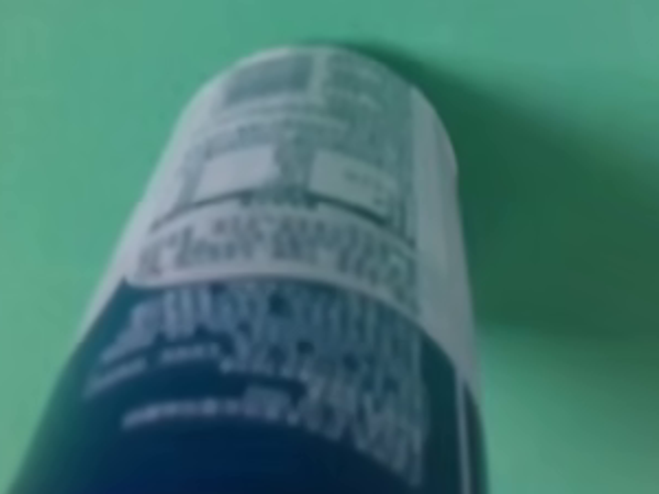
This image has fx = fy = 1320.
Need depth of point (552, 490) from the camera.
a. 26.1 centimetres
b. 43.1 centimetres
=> a.
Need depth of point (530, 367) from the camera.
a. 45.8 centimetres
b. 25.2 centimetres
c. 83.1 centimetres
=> b.
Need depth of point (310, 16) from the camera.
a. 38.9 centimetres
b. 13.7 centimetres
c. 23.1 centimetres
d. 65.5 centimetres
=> c.
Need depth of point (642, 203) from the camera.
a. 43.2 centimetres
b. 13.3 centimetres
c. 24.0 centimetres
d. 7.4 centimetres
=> c.
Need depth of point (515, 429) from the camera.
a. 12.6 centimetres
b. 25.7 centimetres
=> b.
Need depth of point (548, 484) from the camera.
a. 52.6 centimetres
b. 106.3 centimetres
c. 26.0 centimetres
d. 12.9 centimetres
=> c.
